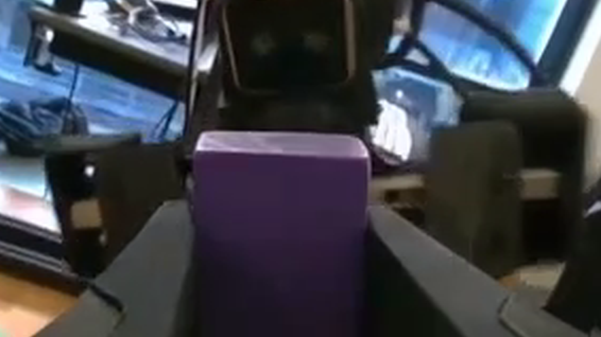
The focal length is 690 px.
camera range to the point at (88, 58): 1.03 metres
the point at (330, 265) distance from lens: 0.10 metres
estimated depth of the point at (281, 79): 0.26 metres
the purple brick at pixel (277, 287) depth estimate: 0.10 metres
measured depth of the point at (238, 138): 0.10 metres
sensor-to-point at (219, 183) distance: 0.09 metres
the point at (221, 314) depth value: 0.10 metres
